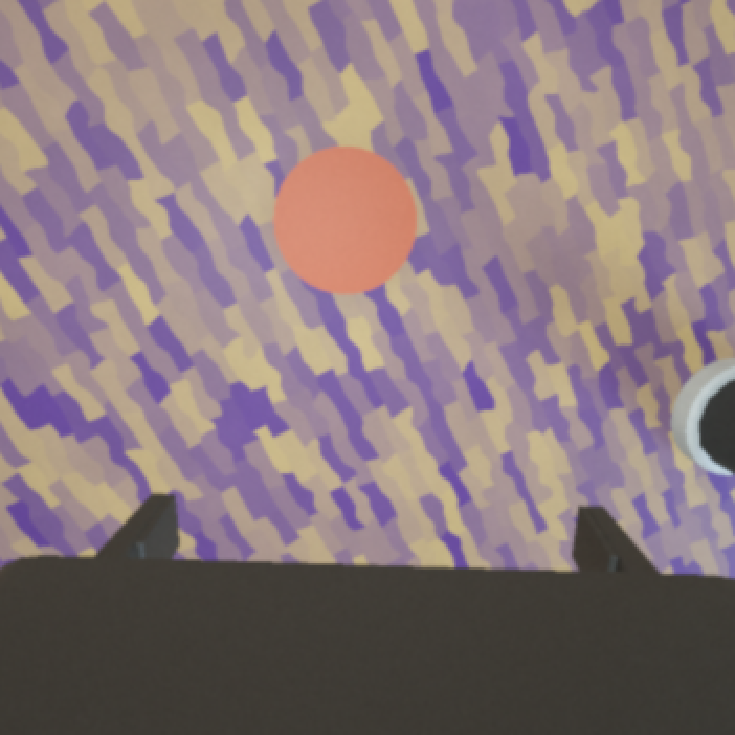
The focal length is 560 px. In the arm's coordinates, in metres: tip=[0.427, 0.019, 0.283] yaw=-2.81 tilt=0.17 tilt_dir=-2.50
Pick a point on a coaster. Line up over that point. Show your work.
Coaster: at (344, 220)
Going straight down, the gripper lands at: (315, 315)
Gap right in the image ~ 0.019 m
Gap up in the image ~ 0.063 m
Image right, in the arm's axes = (cos(yaw), sin(yaw)) = (cos(-2.81), sin(-2.81)) = (-0.946, -0.326)
Image up, in the arm's axes = (-sin(yaw), cos(yaw)) = (0.326, -0.946)
Move = gap right * image right + gap up * image up = 0.019 * (-0.946, -0.326) + 0.063 * (0.326, -0.946) = (0.003, -0.066) m
New position = tip + move = (0.427, 0.019) + (0.003, -0.066) = (0.430, -0.047) m
Distance to move = sqrt(0.003**2 + (-0.066)**2) = 0.066 m
Already lined up (within 0.02 m)? 0.066 >= 0.02, so no
